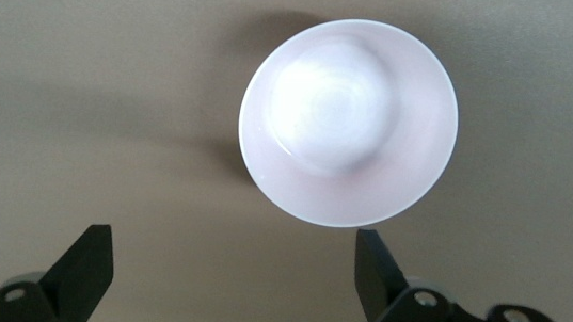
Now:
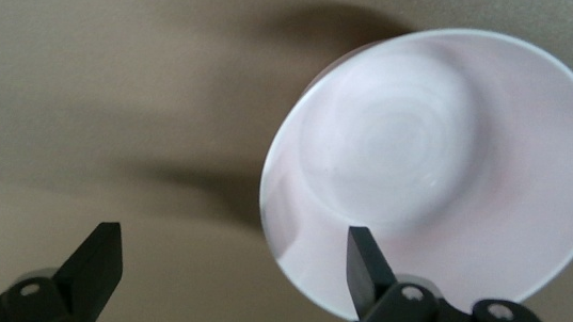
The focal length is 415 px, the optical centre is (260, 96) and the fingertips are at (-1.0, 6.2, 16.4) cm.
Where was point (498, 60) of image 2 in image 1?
[393, 44]
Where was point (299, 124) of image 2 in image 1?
[267, 98]
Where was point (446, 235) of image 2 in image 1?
[374, 173]
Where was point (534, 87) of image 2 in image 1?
[416, 62]
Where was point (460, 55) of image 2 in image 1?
[371, 42]
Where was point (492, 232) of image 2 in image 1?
[402, 168]
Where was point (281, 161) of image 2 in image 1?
[256, 125]
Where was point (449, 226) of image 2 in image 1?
[376, 166]
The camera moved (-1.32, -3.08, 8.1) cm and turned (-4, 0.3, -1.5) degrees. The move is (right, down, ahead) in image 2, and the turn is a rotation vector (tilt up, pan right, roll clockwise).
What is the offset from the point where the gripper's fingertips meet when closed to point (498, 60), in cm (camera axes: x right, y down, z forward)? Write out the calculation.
Match in image 1: (393, 44)
Lens distortion: small
Without the rotation = (393, 44) rotated by (4, -0.3, 1.5) degrees = (394, 18)
Disparity in x = 394 − 498 = -104 px
Pixels from centre = 394 − 260 = 134 px
Depth = (focal length × move right − pixels from centre × move ahead) ÷ disparity = (415 × (-1.32) − 134 × 8.1) ÷ (-104) = (-547.8 − 1085.4) ÷ (-104) = -1633.2 ÷ (-104) = 15.7 cm
Right of the camera = (x − centre x) × depth ÷ focal length = (498 − 260) × 15.7 ÷ 415 = 9.0 cm
Down from the camera = (y − centre y) × depth ÷ focal length = (60 − 96) × 15.7 ÷ 415 = -1.4 cm
From the fingertips = (right, down, depth) − fingertips = (9.0, -1.4, 15.7) − (-1.0, 6.2, 16.4) = (10.0, -7.6, -0.7) cm
Between the fingers? no
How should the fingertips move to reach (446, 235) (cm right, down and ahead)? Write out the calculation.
Match in image 1: (374, 173)
Lens distortion: small
Without the rotation = (374, 173) rotated by (4, -0.3, 1.5) degrees = (369, 146)
Disparity in y = 146 − 235 = -89 px
Pixels from centre = 146 − 96 = 50 px
Depth = (focal length × move down − pixels from centre × move ahead) ÷ disparity = (415 × (-3.08) − 50 × 8.1) ÷ (-89) = (-1278.2 − 405) ÷ (-89) = -1683.2 ÷ (-89) = 18.9 cm
Right of the camera = (x − centre x) × depth ÷ focal length = (446 − 260) × 18.9 ÷ 415 = 8.5 cm
Down from the camera = (y − centre y) × depth ÷ focal length = (235 − 96) × 18.9 ÷ 415 = 6.3 cm
From the fingertips = (right, down, depth) − fingertips = (8.5, 6.3, 18.9) − (-1.0, 6.2, 16.4) = (9.5, 0.1, 2.5) cm
Between the fingers? no
